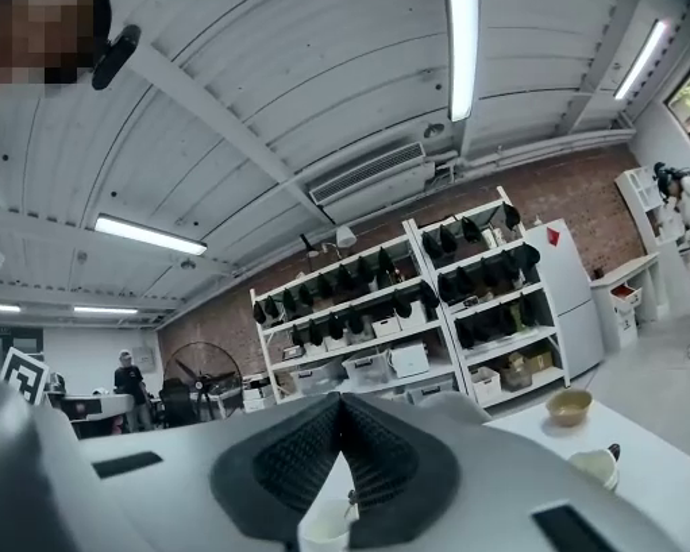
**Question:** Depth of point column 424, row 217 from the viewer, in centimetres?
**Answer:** 283.1 cm.

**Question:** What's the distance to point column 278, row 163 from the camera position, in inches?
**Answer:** 79.6 in.

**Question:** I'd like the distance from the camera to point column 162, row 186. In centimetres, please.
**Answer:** 169.3 cm.

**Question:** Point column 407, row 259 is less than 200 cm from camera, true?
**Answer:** No.

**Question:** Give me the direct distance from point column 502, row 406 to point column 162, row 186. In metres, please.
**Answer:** 4.321 m.

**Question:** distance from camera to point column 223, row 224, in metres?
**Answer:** 2.621 m.

